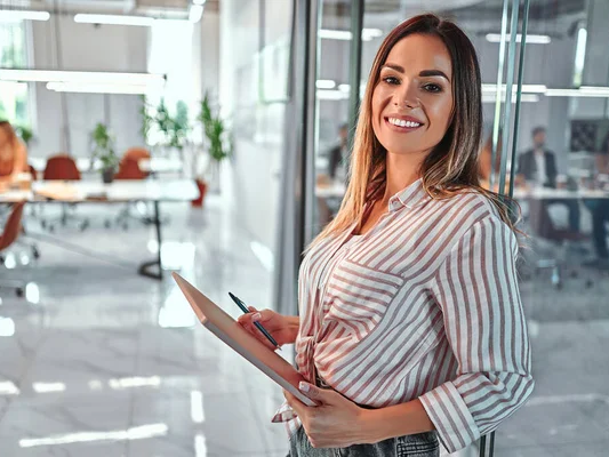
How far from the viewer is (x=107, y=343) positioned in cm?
414

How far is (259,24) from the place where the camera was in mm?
7365

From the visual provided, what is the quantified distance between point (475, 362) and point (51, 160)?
809 cm

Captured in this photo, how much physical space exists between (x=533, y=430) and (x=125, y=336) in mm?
2841

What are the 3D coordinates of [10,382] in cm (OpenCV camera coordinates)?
(-174, 91, 349)

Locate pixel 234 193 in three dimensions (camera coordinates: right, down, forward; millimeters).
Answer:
(-1143, -571, 9705)

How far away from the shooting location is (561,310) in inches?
170

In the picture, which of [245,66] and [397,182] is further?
[245,66]

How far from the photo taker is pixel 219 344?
13.8 feet

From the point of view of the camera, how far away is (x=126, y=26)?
37.8ft

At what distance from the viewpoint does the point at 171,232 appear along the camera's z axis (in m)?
8.27

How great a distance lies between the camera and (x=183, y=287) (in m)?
1.02

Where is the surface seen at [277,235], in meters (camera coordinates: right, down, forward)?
(-0.19, 0.05, 4.20)

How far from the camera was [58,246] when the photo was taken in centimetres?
724

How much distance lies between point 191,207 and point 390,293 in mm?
9515

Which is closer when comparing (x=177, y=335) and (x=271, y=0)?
(x=177, y=335)

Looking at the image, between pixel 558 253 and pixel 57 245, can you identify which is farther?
pixel 57 245

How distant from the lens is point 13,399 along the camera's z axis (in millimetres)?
3271

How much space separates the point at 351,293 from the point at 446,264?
19cm

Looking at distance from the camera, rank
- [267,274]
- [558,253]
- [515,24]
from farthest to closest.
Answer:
[267,274] → [558,253] → [515,24]

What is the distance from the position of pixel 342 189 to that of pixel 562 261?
190 centimetres

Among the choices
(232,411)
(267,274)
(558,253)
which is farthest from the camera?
(267,274)

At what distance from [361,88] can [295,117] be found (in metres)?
0.49
